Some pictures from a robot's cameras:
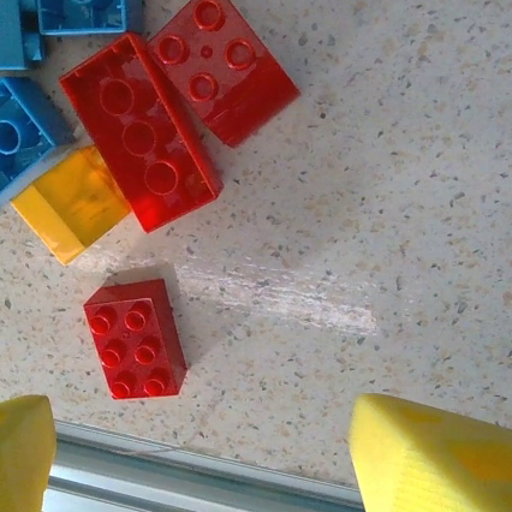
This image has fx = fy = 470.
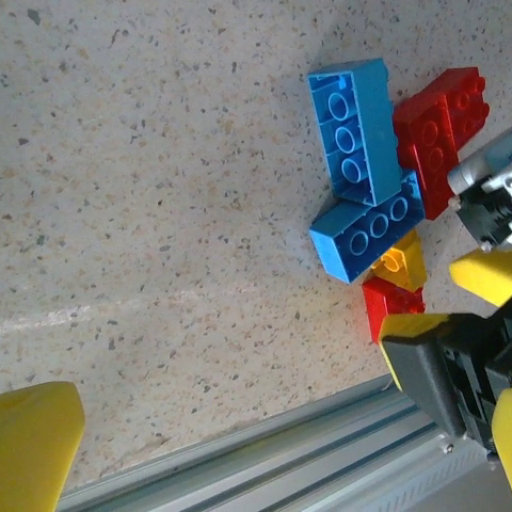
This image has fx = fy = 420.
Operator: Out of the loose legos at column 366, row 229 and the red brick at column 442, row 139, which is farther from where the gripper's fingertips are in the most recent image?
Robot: The red brick.
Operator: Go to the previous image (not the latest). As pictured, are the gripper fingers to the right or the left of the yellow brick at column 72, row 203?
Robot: Right.
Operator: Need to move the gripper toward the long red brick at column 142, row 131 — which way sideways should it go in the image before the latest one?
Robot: Left.
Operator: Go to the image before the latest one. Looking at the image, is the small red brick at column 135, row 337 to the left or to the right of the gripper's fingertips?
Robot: Left.
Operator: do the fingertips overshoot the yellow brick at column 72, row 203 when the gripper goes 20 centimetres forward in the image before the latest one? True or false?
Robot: True.
